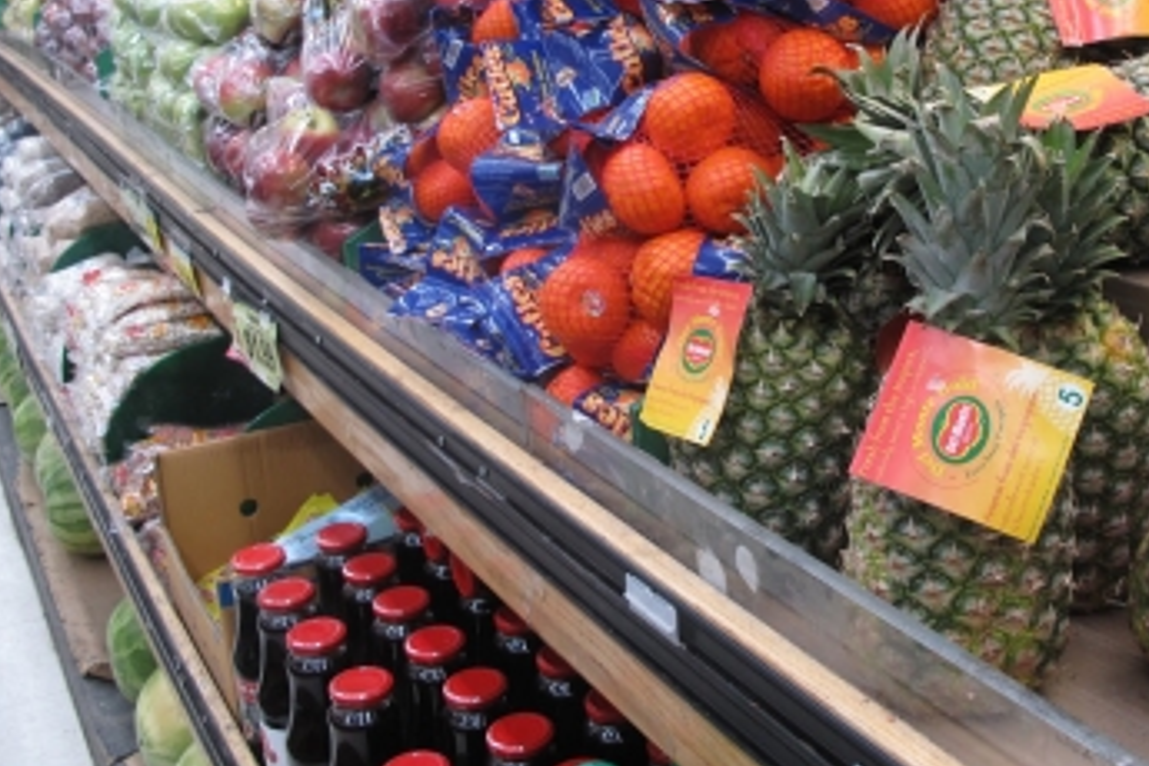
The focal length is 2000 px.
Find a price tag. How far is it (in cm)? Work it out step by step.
Position in the image: (974, 431)
Edge pixels: (877, 404), (1067, 457)
Apparent span = sqrt((1067 - 877)^2 + (457 - 404)^2) = 197 px
Physical span: about 8.9 cm
Distance from the camera = focal length * physical span / apparent span = 2000 * 8.9 / 197 = 90.4 cm
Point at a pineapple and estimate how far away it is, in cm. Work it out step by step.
Position in the image: (1044, 311)
Edge pixels: (1010, 91), (1024, 677)
Apparent span = sqrt((1024 - 1010)^2 + (677 - 91)^2) = 586 px
Physical span: about 27.2 cm
Distance from the camera = focal length * physical span / apparent span = 2000 * 27.2 / 586 = 92.8 cm
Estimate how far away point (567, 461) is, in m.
1.120
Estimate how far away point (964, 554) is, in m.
0.907
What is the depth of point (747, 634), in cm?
93.2
